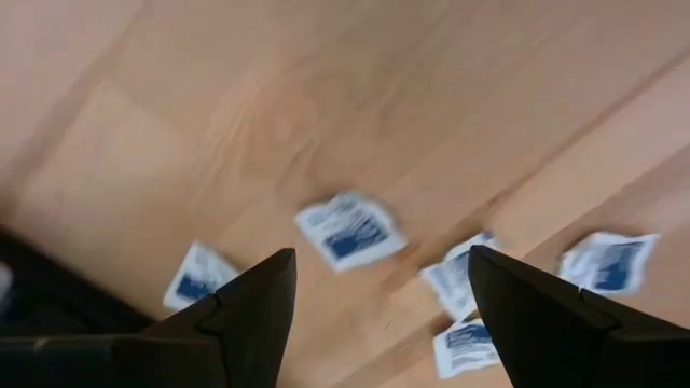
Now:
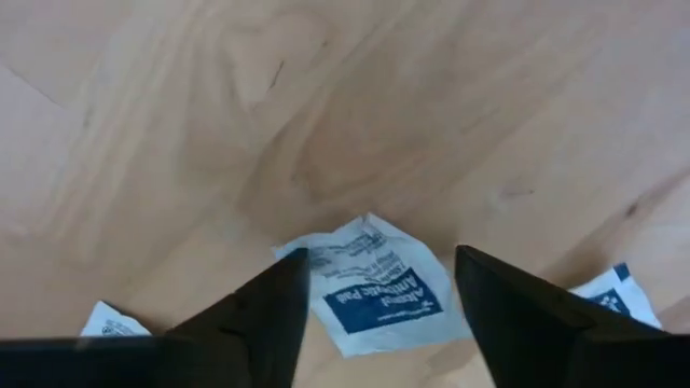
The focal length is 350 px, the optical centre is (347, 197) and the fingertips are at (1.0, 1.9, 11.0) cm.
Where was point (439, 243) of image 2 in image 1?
[388, 207]
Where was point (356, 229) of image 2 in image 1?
[340, 199]
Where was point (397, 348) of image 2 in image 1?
[363, 263]
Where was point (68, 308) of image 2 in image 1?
[179, 241]
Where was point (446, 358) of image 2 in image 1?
[394, 280]
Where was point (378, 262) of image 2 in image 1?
[352, 217]
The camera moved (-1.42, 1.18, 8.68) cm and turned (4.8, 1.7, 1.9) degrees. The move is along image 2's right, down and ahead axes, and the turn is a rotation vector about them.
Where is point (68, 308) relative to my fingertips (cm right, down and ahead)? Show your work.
Match in image 1: (179, 241)
Lens distortion: small
Without the rotation = (179, 241) rotated by (-4.8, -1.7, -1.9) degrees = (165, 278)
Parallax in x = 165 - 68 = 97 px
Pixels from centre = 165 - 347 = -182 px
Depth = (focal length · move right - pixels from centre · move ahead) / parallax = (350 · (-1.42) - (-182) · 8.68) / 97 = (-497 - (-1579.76)) / 97 = 1082.76 / 97 = 11.2 cm
Right of the camera ≈ -9.1 cm
Down from the camera ≈ 3.6 cm
From the fingertips = (right, down, depth) - fingertips = (-9.1, 3.6, 11.2) - (1.0, 1.9, 11.0) = (-10.1, 1.7, 0.2) cm
Would closing now pinch that exact spot? no
